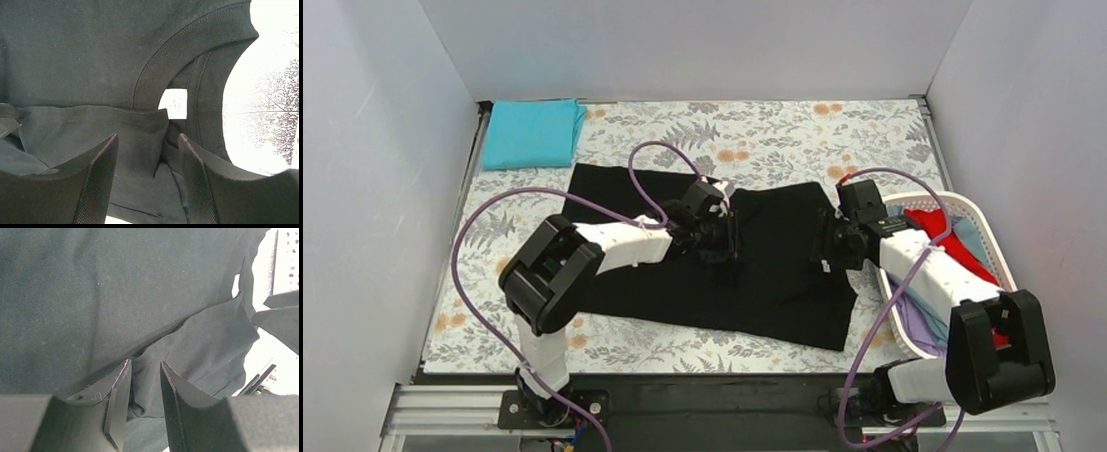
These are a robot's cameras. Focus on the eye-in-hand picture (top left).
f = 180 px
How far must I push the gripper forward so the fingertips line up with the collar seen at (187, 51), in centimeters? The collar seen at (187, 51): 6.2 cm.
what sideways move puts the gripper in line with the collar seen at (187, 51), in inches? Probably 1.3 in to the right.
